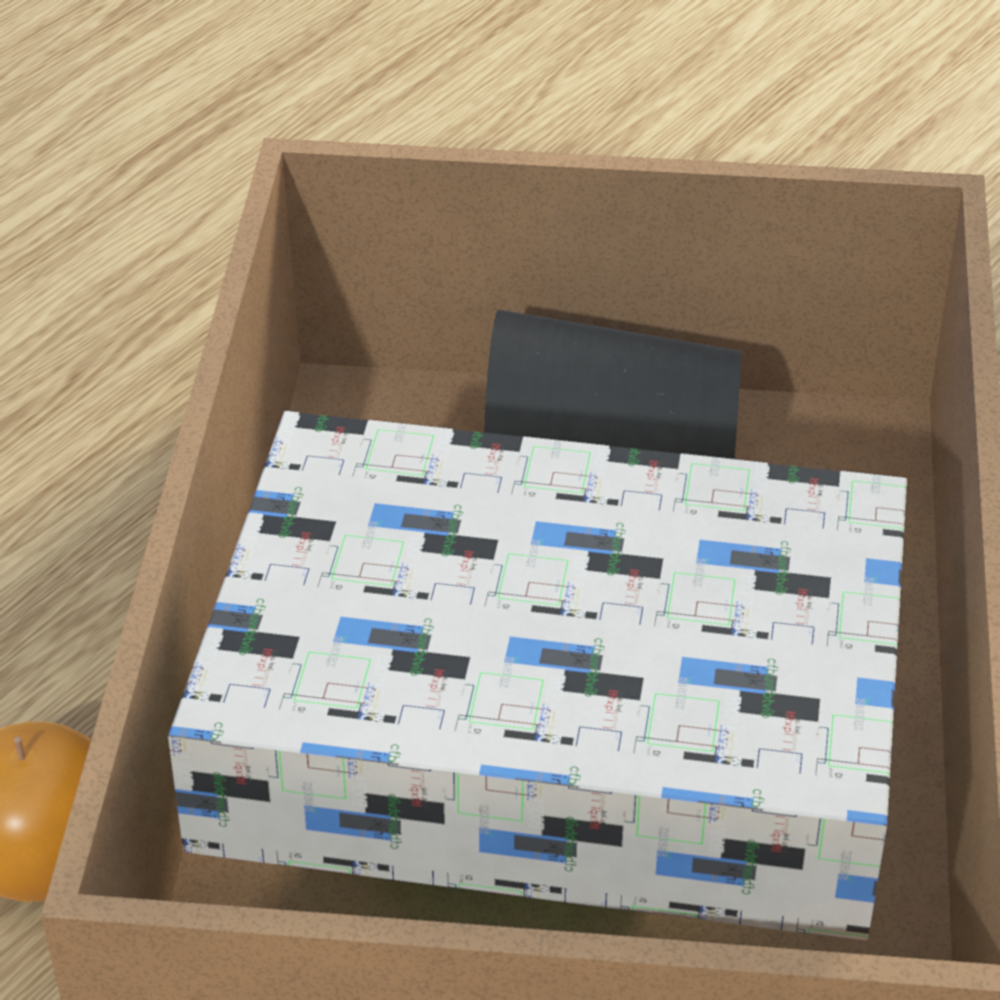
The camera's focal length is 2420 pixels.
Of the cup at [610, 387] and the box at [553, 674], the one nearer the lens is the box.
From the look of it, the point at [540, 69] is 126.2 centimetres from the camera.
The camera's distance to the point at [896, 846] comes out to 89.6 centimetres.
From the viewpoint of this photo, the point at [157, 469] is 104.9 centimetres away.
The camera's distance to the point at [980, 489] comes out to 86.3 centimetres.
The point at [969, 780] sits 84.1 centimetres from the camera.
